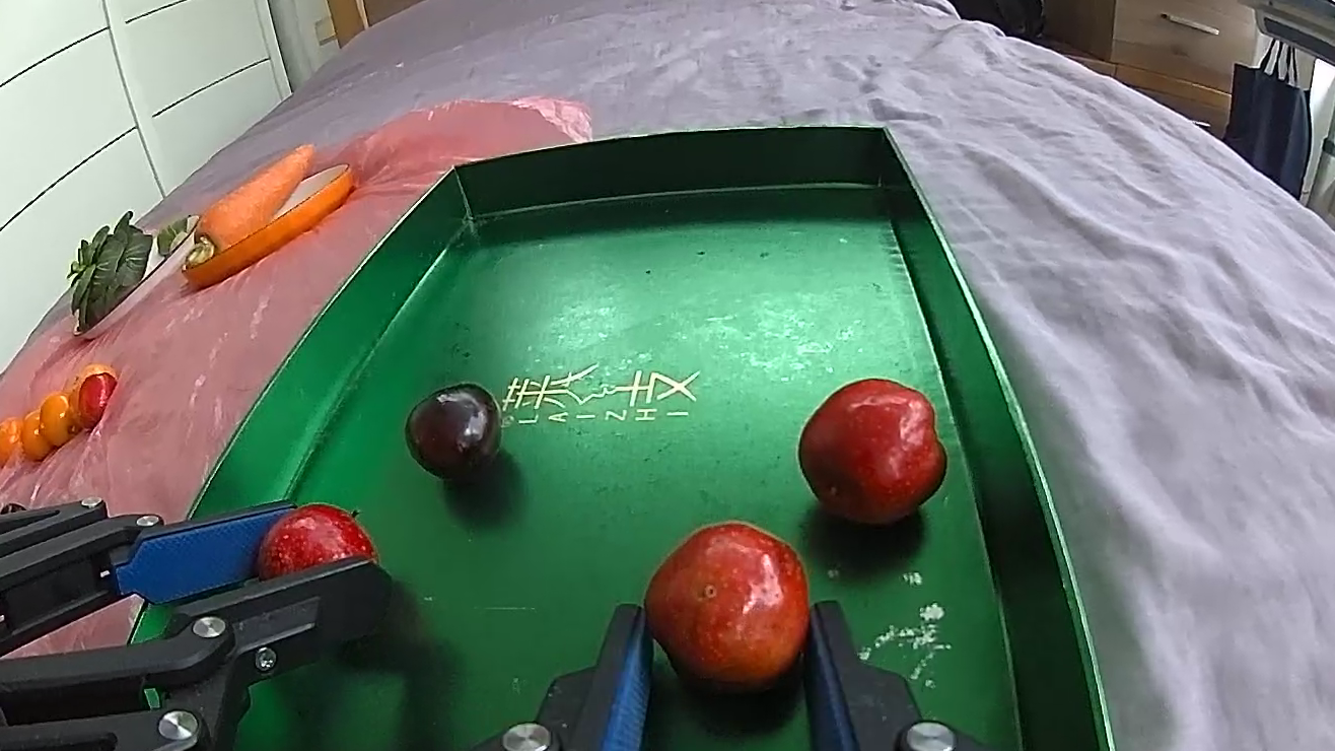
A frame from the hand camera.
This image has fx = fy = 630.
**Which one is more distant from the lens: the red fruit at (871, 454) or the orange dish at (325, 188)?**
the orange dish

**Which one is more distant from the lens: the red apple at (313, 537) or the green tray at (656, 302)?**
the green tray

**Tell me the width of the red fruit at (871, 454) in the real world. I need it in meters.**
0.031 m

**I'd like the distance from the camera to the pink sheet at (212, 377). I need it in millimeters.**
223 mm

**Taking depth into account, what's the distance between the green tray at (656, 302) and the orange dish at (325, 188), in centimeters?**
35.1 cm

